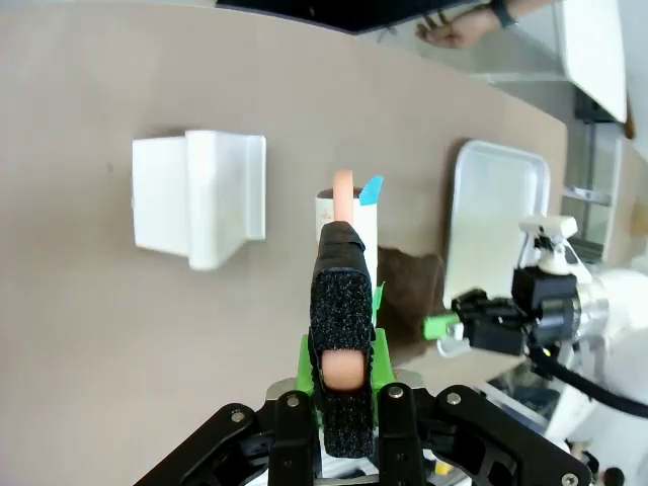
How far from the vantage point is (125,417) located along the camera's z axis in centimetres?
36.8

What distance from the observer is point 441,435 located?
10.1 cm

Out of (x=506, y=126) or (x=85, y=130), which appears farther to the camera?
(x=506, y=126)

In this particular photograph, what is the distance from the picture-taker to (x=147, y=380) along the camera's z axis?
1.227 ft

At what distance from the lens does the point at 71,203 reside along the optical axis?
28.7 centimetres

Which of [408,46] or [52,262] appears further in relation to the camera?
[408,46]

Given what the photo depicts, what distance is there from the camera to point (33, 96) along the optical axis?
0.236 meters

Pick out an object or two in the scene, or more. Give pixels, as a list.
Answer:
- lint roller [368,231]

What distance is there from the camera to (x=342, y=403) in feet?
0.383

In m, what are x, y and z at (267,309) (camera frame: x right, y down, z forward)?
(-0.076, 0.057, 0.433)

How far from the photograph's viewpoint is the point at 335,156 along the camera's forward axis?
0.425 meters

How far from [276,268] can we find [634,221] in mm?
2252

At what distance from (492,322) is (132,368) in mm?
392

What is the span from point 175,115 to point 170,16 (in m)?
0.107

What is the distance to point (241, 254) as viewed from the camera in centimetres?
39.8

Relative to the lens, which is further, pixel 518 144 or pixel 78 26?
pixel 518 144

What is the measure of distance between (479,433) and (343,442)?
0.159 feet

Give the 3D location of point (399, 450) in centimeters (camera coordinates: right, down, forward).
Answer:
(1.7, 4.7, 8.3)
